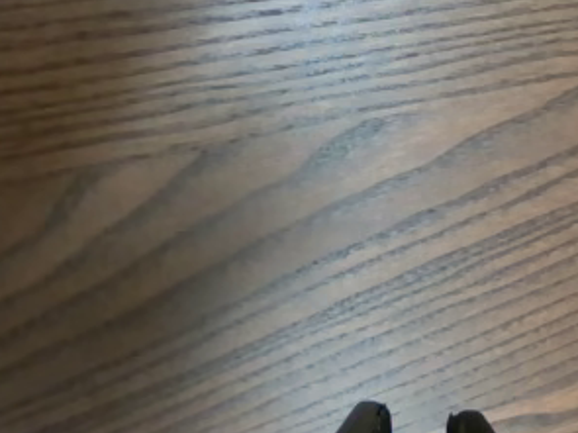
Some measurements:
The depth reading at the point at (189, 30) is 18.6 centimetres.
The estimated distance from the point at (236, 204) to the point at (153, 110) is 3.6 centimetres.
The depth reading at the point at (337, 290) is 21.4 centimetres.
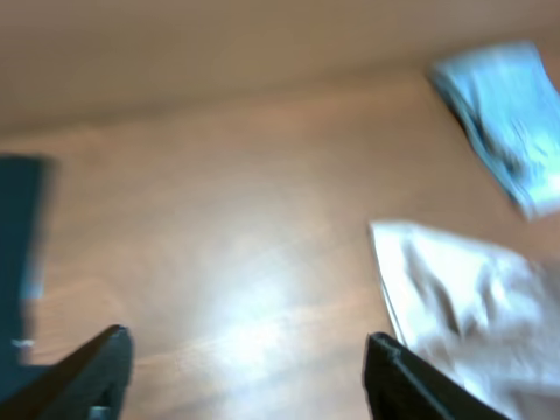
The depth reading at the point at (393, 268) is 59.6 centimetres.
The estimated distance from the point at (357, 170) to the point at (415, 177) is 10.4 centimetres.
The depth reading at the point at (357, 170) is 65.3 centimetres.
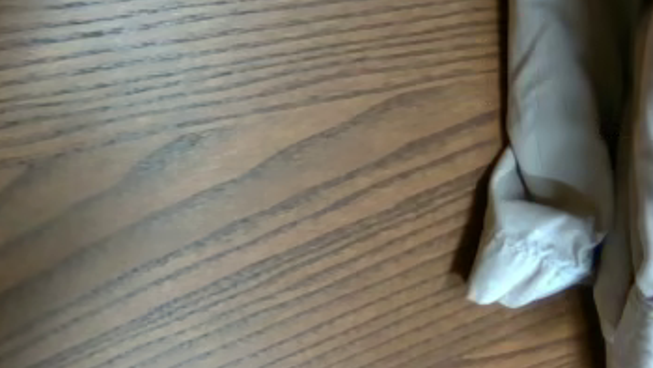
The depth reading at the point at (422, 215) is 24.8 centimetres.
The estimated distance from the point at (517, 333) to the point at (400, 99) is 12.8 centimetres.
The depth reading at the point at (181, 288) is 20.9 centimetres.
